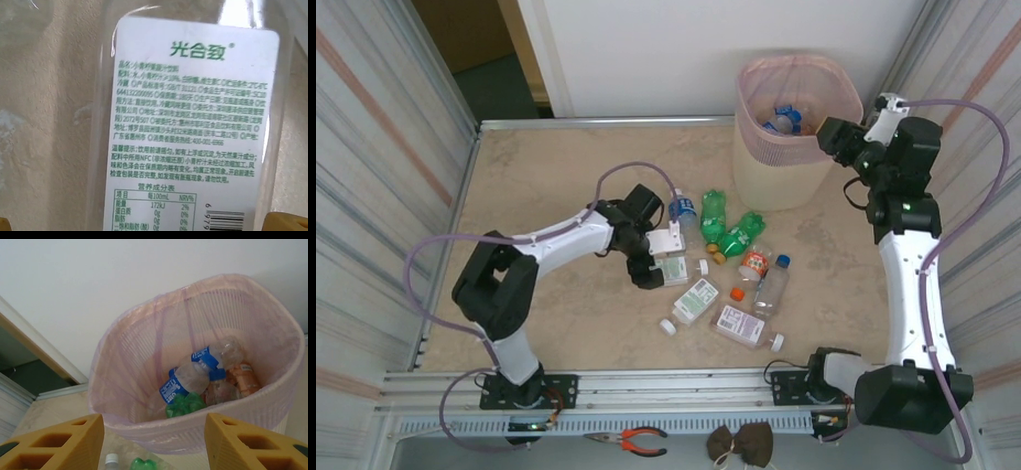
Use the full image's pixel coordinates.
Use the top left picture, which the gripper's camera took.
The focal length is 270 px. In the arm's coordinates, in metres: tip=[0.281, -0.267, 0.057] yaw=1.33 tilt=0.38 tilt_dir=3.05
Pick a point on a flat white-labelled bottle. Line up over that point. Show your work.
Flat white-labelled bottle: pixel (194, 135)
Going straight down, the gripper lands at: (134, 225)
Error right in the image ≈ 0.019 m
Error up in the image ≈ 0.032 m
Image right, in the arm's axes = (cos(yaw), sin(yaw)) = (cos(1.33), sin(1.33)) = (0.238, 0.971)
Image up, in the arm's axes = (-sin(yaw), cos(yaw)) = (-0.971, 0.238)
Move = error right × image right + error up × image up = 0.019 × (0.238, 0.971) + 0.032 × (-0.971, 0.238) = (-0.027, 0.026) m
Target = tip + move = (0.281, -0.267) + (-0.027, 0.026) = (0.254, -0.241) m
Length of the move = √((-0.027)² + 0.026²) = 0.037 m
Lined up before moving (within 0.02 m)? 0.037 ≥ 0.02, so no
